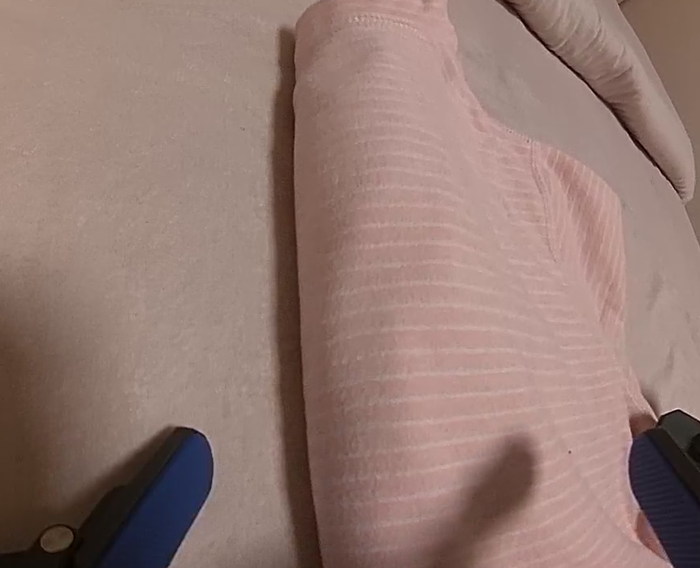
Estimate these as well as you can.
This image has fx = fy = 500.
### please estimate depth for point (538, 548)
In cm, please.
11.7 cm

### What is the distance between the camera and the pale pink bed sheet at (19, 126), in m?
0.101 m

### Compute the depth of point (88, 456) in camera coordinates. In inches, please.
3.5 in

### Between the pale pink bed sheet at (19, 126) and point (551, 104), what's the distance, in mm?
415 mm

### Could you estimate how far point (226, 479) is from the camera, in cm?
10.6 cm

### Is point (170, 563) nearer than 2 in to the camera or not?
No

